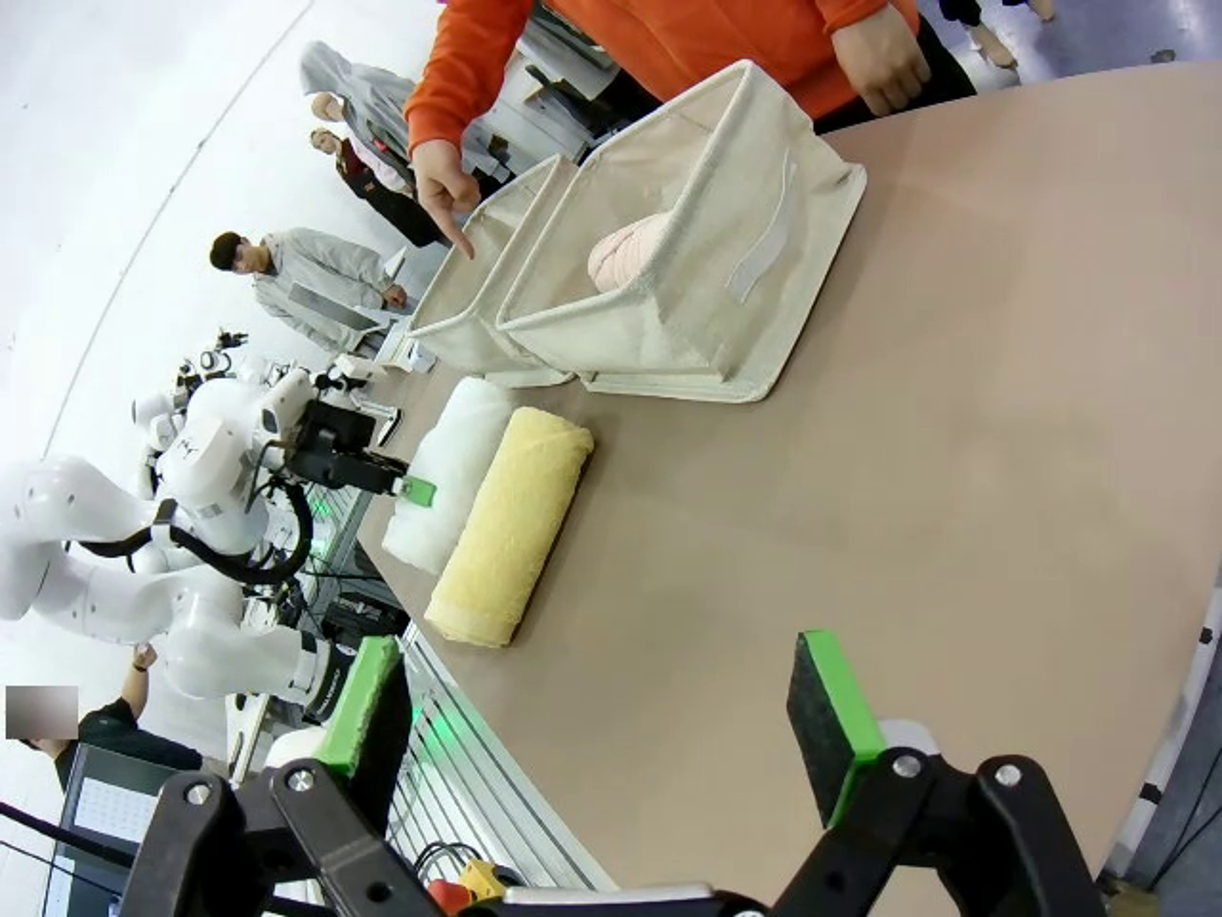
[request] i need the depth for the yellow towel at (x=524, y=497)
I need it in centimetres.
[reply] 57.9 centimetres
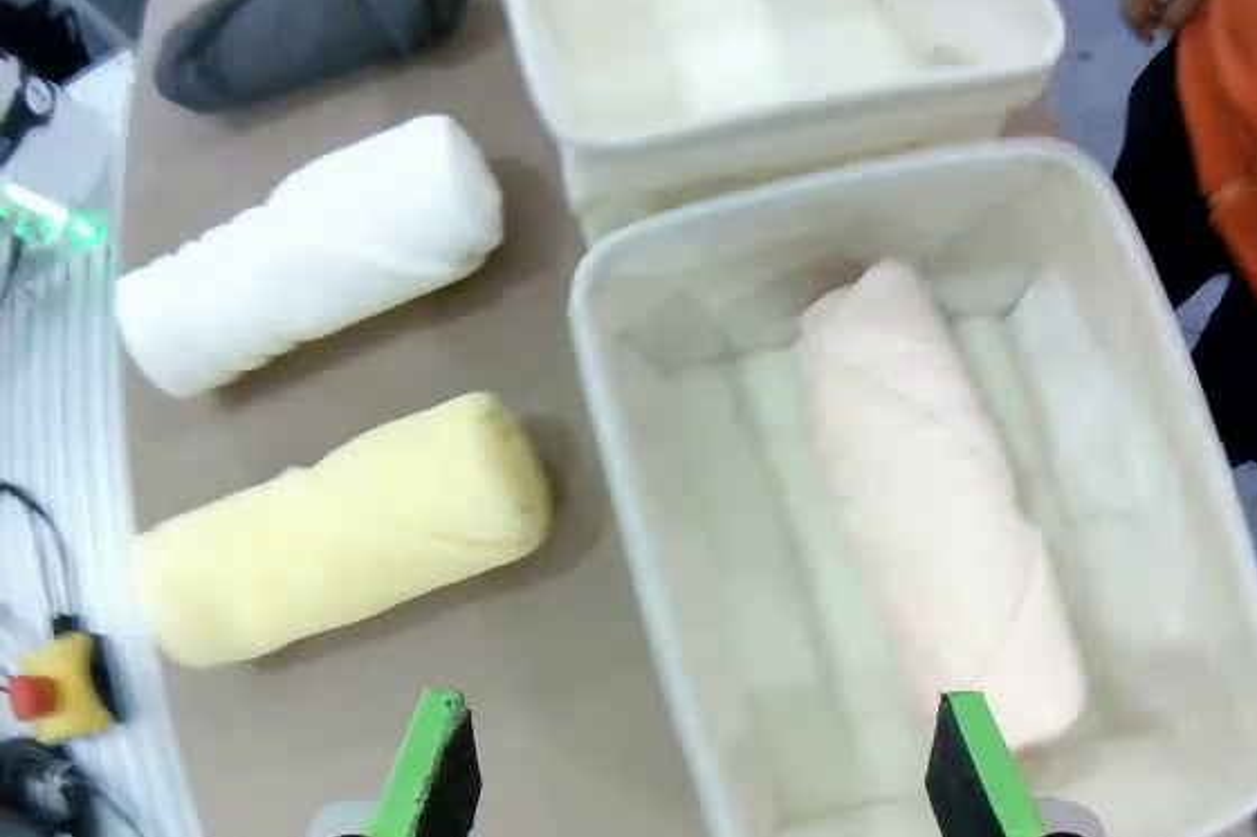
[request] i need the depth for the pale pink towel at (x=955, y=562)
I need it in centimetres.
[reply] 32.3 centimetres
